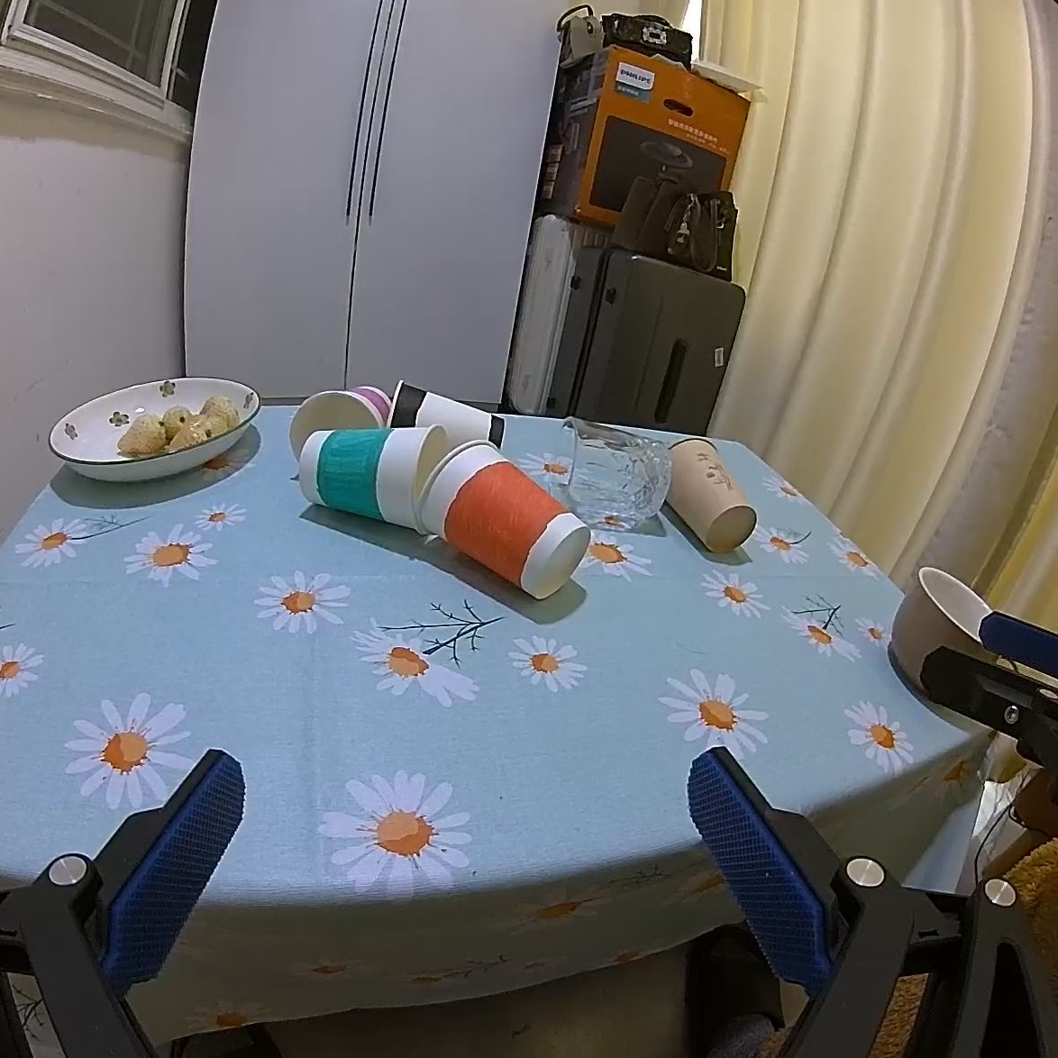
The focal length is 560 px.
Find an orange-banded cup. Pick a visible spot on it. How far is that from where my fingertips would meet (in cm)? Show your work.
Where the fingertips would meet: pixel (468, 747), depth ~ 13.1 cm
Orange-banded cup: pixel (478, 500), depth ~ 32.9 cm
Forward = object depth - fingertip depth = 32.9 - 13.1 = 19.8 cm
Right of the fingertips ~ 0.6 cm
Down from the fingertips ~ -9.5 cm
Total distance = sqrt(forward**2 + right**2 + down**2) = sqrt(19.8**2 + 0.6**2 + (-9.5)**2) = 22.0 cm
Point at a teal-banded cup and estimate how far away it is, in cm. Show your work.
Position in the image: (364, 471)
Edge pixels: (359, 513), (382, 429)
Span in pixels = sqrt((382 - 359)**2 + (513 - 429)**2) = 87 px
Real span ~ 5.9 cm
Depth = focal length * real span / span in pixels = 560 * 5.9 / 87 = 38.0 cm
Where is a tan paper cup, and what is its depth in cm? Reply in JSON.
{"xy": [709, 500], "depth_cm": 41.0}
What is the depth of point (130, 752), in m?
0.21
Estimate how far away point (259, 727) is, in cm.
24.2
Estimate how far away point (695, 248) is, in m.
1.03
